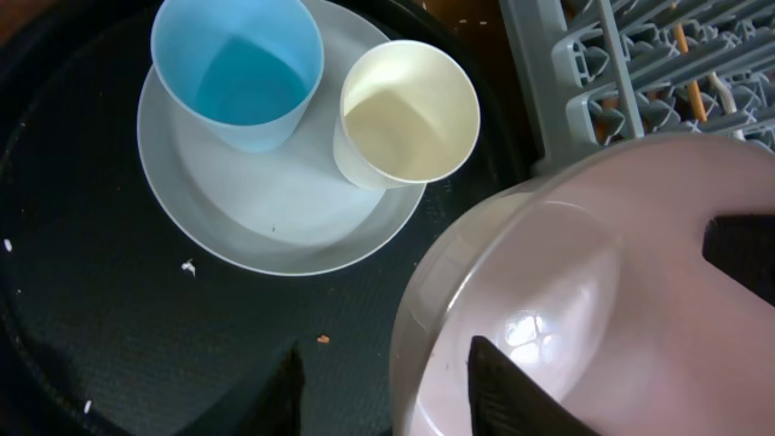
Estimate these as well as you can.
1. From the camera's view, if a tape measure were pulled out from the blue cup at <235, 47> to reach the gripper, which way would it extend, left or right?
right
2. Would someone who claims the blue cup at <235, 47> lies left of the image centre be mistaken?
no
